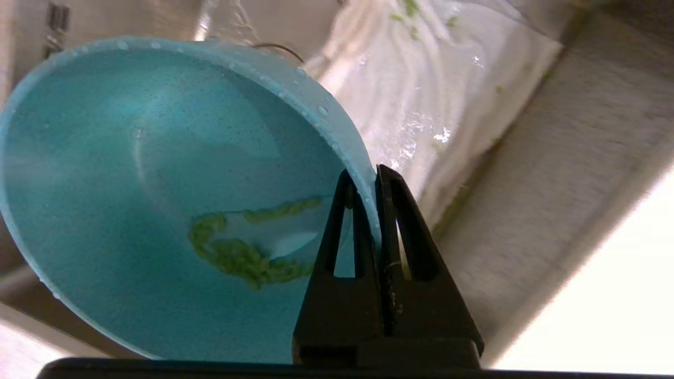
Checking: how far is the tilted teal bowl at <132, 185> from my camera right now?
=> 152 millimeters
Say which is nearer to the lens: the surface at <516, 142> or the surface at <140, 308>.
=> The surface at <140, 308>
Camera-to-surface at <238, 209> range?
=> 168 millimeters
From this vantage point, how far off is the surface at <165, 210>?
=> 163 millimeters
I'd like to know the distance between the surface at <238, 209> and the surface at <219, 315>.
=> 51 millimeters
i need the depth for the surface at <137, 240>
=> 155 millimeters
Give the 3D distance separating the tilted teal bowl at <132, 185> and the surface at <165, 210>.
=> 19 millimeters
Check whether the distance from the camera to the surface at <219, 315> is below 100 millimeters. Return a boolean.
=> False
